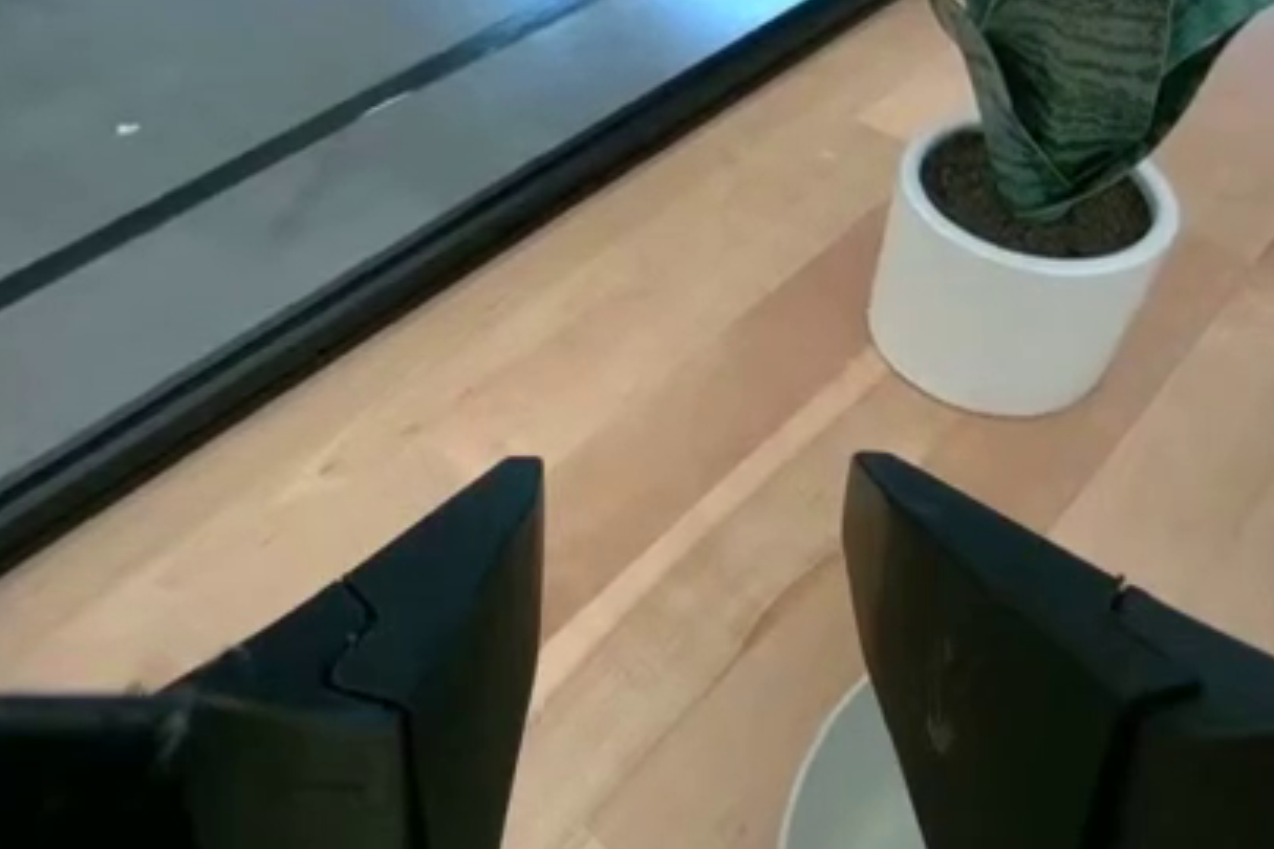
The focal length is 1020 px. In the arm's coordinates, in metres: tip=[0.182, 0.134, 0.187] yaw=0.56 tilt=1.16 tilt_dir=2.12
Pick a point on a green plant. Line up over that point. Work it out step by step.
Green plant: at (1020, 271)
Where the gripper would land: below the picture
Error right in the picture ≈ 0.128 m
Error up in the picture ≈ 0.185 m
Picture right, in the arm's axes = (cos(yaw), sin(yaw)) = (cos(0.56), sin(0.56)) = (0.847, 0.531)
Picture up, in the arm's axes = (-sin(yaw), cos(yaw)) = (-0.531, 0.847)
Move = error right * picture right + error up * picture up = 0.128 * (0.847, 0.531) + 0.185 * (-0.531, 0.847) = (0.010, 0.225) m
Target = tip + move = (0.182, 0.134) + (0.010, 0.225) = (0.192, 0.359) m
Length of the move = sqrt(0.010^2 + 0.225^2) = 0.225 m
Lined up before the move (within 0.02 m)? 0.225 >= 0.02, so no
